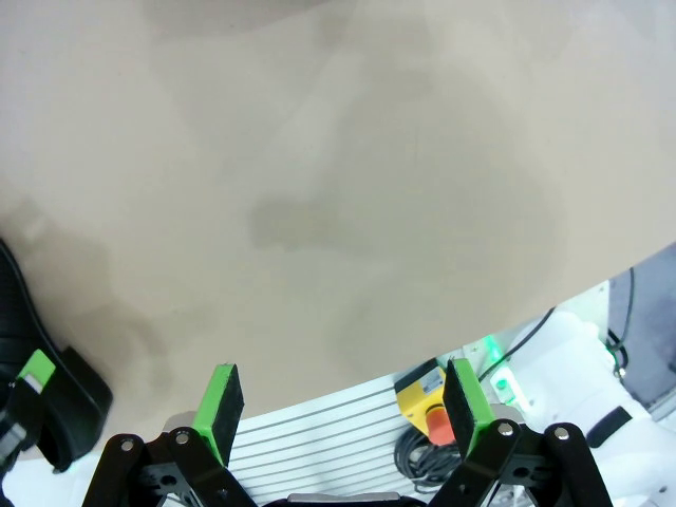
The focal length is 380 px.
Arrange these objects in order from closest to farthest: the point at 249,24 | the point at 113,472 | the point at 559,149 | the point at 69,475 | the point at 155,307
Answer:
the point at 113,472, the point at 249,24, the point at 559,149, the point at 155,307, the point at 69,475

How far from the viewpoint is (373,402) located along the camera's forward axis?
1.739 ft

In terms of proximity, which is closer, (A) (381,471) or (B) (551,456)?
(B) (551,456)

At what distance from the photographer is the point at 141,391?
32.2cm

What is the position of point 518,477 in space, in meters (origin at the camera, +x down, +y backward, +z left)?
(0.061, -0.087, -0.050)

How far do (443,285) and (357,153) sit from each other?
0.123m

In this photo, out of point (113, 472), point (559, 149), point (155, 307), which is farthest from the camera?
point (155, 307)

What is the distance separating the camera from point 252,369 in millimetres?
315

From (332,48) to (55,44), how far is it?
20.2cm

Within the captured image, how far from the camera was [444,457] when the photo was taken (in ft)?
1.774

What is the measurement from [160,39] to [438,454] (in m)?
0.627

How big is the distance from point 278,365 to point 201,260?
11.2 cm

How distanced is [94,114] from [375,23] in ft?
0.653

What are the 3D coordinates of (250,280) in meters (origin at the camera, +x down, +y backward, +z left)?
(0.014, -0.278, 0.065)

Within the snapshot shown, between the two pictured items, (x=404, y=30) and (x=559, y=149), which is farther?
(x=559, y=149)

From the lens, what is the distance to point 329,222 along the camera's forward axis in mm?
263

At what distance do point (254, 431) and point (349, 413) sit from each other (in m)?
0.152

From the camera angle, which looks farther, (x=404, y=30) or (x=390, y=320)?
(x=390, y=320)

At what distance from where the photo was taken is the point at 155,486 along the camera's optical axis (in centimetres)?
8.5

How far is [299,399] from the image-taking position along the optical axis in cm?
33.4

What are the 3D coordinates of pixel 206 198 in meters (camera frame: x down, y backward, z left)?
(-0.043, -0.249, 0.090)

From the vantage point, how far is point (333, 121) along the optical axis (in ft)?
0.765

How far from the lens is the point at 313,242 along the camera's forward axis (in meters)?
0.268
